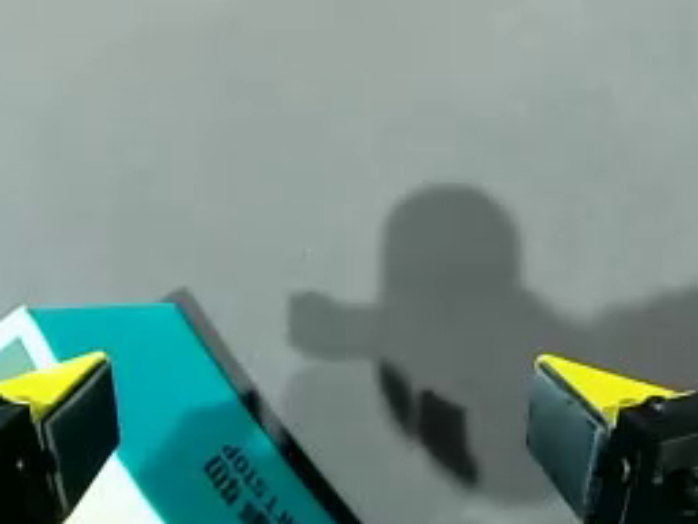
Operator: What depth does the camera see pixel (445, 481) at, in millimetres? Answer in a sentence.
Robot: The camera sees pixel (445, 481) at a depth of 302 millimetres.
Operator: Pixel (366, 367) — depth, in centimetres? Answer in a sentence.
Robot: Pixel (366, 367) lies at roughly 30.8 centimetres from the camera.
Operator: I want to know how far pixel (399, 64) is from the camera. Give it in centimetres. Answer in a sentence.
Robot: Seen from the camera, pixel (399, 64) lies at a depth of 31.1 centimetres.
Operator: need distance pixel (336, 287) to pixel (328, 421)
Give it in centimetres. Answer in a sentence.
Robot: The distance of pixel (336, 287) from pixel (328, 421) is about 7.4 centimetres.
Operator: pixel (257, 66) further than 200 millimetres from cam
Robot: yep
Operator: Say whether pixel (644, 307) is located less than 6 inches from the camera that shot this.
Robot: nope
